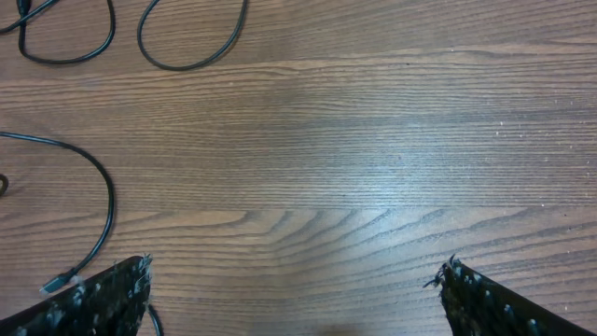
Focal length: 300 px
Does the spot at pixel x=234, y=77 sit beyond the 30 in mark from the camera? No.
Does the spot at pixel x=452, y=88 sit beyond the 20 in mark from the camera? No.
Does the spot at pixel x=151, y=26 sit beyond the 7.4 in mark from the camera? Yes.
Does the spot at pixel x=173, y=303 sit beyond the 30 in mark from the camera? No.
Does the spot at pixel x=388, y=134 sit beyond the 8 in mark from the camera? Yes.
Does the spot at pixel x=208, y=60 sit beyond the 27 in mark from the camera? No.
